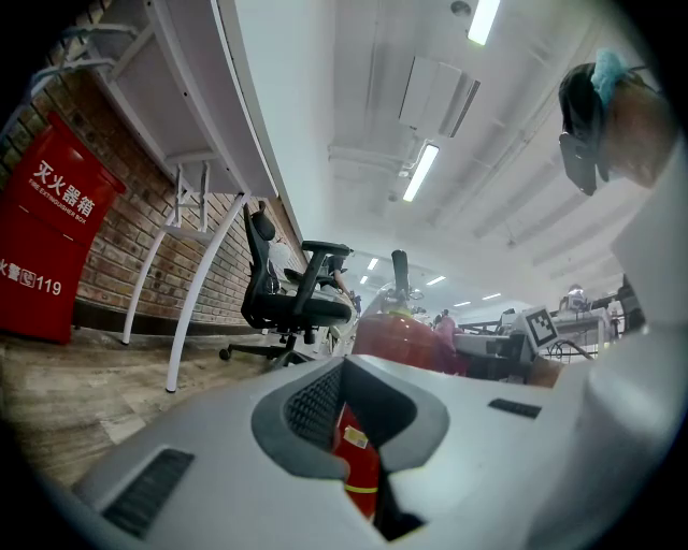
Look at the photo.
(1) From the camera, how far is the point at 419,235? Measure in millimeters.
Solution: The point at 419,235 sits about 3841 millimeters away.
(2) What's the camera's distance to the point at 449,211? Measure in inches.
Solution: The depth is 115.4 inches.
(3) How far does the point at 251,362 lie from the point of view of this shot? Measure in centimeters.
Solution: 83.4 centimeters.
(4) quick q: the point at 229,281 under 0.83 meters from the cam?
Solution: no
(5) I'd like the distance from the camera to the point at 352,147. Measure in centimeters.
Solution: It's roughly 219.6 centimeters from the lens.
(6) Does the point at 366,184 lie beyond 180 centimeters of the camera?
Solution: yes
